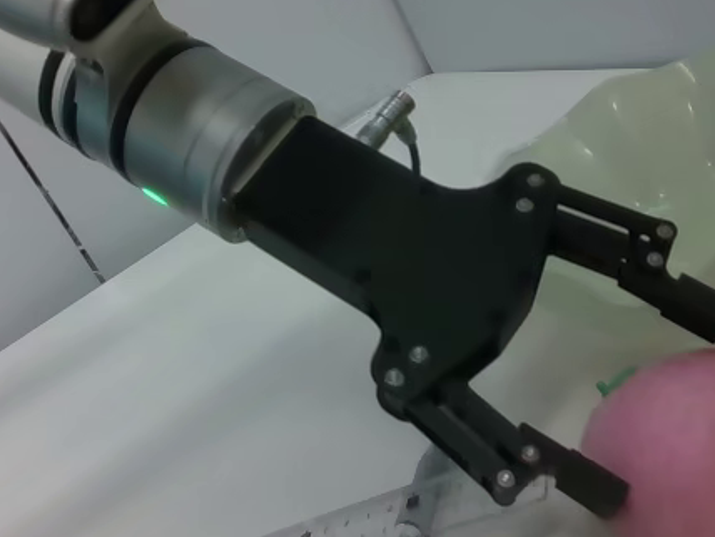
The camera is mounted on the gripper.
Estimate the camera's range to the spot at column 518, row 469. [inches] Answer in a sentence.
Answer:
In this image, the depth of the spot at column 518, row 469 is roughly 11.4 inches.
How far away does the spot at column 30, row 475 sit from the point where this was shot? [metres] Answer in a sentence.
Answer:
Relative to the camera, the spot at column 30, row 475 sits at a depth of 0.589 metres.
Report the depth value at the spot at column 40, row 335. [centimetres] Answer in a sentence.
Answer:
Measured from the camera, the spot at column 40, row 335 is 79.7 centimetres away.
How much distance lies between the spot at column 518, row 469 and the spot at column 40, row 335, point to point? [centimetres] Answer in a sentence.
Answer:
The distance separating the spot at column 518, row 469 and the spot at column 40, row 335 is roughly 58.7 centimetres.
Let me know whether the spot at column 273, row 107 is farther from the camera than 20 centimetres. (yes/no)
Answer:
Yes
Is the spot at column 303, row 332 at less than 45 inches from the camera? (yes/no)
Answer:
Yes
